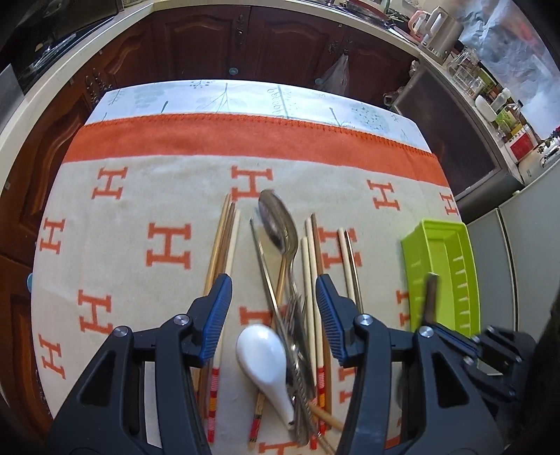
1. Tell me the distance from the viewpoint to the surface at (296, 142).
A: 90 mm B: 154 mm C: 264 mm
C: 264 mm
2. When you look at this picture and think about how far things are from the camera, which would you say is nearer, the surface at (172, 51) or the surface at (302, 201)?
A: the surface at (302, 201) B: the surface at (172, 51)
A: the surface at (302, 201)
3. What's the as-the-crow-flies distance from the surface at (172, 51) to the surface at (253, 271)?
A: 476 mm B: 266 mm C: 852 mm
C: 852 mm
